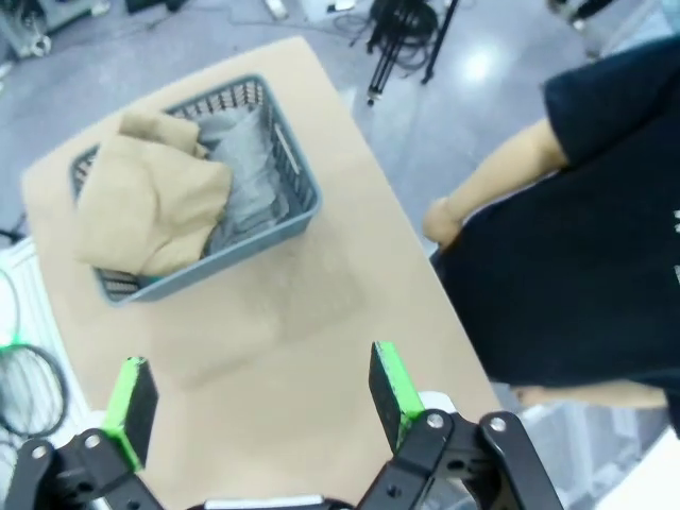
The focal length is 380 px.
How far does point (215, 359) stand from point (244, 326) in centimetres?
7.0

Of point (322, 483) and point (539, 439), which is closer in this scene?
point (322, 483)

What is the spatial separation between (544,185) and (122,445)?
53.7 cm

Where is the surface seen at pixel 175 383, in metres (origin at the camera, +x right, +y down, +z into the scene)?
(-0.257, 0.186, 0.544)

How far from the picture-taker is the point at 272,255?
589 mm

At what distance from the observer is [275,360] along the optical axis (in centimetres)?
56.5

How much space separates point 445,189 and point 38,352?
5.003 ft

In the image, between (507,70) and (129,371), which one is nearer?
(129,371)

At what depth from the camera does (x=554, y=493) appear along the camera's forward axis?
2.58 inches

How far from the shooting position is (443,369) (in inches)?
23.07

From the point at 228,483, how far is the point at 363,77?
1652mm

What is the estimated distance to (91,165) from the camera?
396mm

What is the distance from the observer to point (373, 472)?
54.9 centimetres

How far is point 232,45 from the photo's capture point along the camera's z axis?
1345 millimetres

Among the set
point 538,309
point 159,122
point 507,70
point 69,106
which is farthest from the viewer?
point 507,70

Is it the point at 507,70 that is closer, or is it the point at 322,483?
the point at 322,483

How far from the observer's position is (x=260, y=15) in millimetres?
1383

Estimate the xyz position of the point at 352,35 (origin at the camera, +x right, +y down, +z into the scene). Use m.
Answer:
(0.055, -1.031, 1.518)

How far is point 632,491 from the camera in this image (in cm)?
56.7

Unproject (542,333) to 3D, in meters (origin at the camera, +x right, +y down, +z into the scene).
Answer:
(0.292, 0.099, 0.497)

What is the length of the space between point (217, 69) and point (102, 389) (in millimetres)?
601

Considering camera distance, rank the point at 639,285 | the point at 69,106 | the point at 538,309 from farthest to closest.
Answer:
the point at 69,106 > the point at 538,309 > the point at 639,285

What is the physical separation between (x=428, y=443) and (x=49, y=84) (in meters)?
1.983
